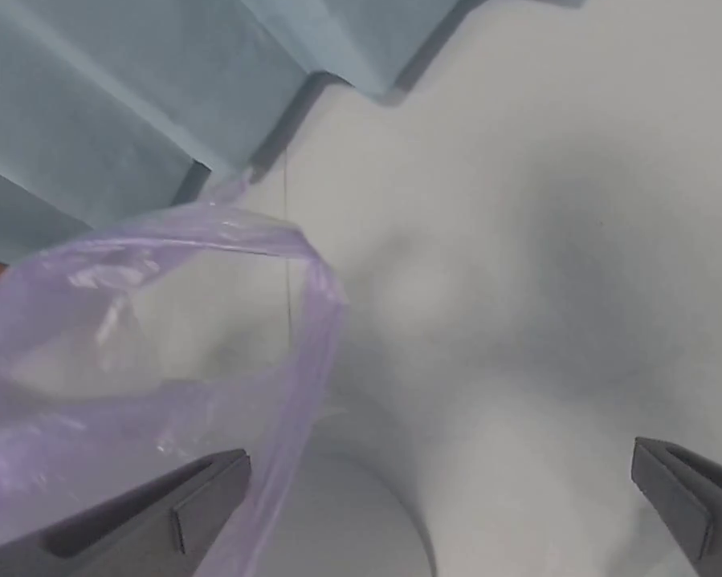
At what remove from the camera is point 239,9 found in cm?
35.7

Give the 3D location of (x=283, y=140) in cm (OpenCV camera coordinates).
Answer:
(-9.8, -17.5, 48.2)

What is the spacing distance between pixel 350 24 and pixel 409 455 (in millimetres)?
333

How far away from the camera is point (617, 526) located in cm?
18.2

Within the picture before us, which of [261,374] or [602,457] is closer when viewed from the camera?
[602,457]

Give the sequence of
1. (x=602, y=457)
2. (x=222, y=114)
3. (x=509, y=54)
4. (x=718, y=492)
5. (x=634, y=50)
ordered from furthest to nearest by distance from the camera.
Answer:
(x=222, y=114) → (x=509, y=54) → (x=634, y=50) → (x=602, y=457) → (x=718, y=492)

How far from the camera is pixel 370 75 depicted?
0.348 meters

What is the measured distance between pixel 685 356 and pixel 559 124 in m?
0.197

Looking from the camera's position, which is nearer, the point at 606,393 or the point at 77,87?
the point at 606,393

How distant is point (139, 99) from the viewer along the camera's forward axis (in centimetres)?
34.5

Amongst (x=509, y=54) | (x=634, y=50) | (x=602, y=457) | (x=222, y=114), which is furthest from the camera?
(x=222, y=114)

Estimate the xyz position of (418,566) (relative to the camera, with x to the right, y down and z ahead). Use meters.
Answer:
(0.030, 0.175, 0.231)

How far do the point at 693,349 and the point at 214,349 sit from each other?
1.341ft

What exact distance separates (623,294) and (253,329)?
316mm

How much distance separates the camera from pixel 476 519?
0.228 metres

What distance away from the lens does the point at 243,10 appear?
36.0 centimetres

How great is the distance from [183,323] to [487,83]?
41.0cm

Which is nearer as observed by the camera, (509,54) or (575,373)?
(575,373)

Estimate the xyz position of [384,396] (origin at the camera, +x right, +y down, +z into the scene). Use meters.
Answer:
(0.015, 0.077, 0.293)

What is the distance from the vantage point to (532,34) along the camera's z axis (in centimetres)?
32.6

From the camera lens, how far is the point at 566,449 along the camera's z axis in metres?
0.213

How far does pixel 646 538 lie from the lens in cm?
17.0

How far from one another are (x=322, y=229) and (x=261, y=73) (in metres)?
0.184
